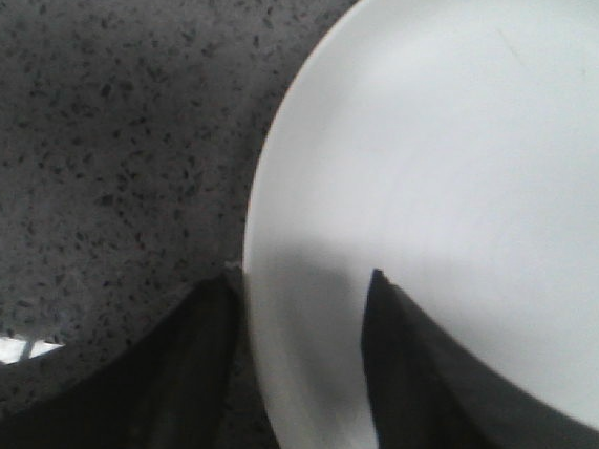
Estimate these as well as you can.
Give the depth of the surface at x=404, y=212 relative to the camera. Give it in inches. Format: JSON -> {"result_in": 6.0}
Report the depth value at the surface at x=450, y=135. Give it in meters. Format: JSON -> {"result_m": 0.156}
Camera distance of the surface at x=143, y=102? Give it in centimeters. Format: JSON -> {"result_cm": 13.8}
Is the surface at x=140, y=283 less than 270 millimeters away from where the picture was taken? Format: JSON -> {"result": true}
